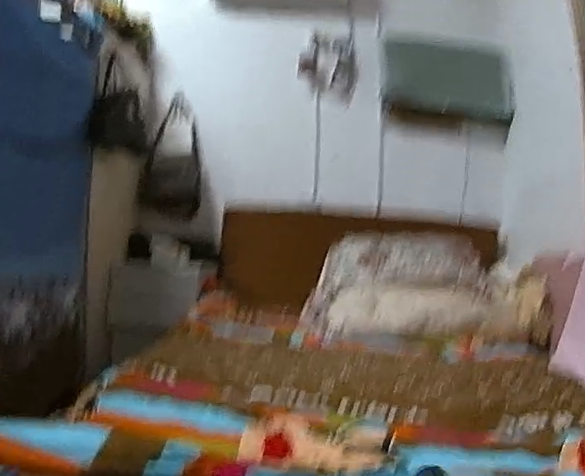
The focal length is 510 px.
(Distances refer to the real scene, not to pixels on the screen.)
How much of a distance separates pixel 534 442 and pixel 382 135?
6.568 ft

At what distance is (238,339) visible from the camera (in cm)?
172.4

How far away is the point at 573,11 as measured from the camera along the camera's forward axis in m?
1.654

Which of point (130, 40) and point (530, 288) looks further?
point (130, 40)

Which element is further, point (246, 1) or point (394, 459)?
point (246, 1)

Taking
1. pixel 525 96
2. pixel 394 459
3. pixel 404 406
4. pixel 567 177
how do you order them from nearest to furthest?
pixel 394 459 < pixel 404 406 < pixel 567 177 < pixel 525 96

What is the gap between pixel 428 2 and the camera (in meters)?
2.627

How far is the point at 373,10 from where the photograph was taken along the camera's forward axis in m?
2.630

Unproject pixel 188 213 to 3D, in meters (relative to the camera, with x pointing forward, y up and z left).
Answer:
(2.595, 0.131, 0.536)

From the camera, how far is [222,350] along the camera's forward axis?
4.978 ft

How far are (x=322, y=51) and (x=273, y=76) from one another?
0.303m

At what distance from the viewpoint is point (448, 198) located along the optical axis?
8.415 ft

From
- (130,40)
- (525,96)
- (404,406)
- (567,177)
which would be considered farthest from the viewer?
(130,40)

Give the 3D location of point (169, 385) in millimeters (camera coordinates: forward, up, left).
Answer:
(980, -299, 248)

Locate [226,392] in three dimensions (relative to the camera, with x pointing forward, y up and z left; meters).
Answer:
(1.018, -0.321, 0.135)

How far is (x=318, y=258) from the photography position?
2.471 meters

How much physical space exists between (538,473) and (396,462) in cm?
22.6

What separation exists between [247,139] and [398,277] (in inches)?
43.63

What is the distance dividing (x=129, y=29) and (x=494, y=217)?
2150 millimetres

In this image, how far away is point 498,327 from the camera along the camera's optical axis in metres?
1.903

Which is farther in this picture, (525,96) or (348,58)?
(348,58)

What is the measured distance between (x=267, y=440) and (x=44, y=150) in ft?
3.910

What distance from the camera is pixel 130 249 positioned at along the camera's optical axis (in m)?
2.365
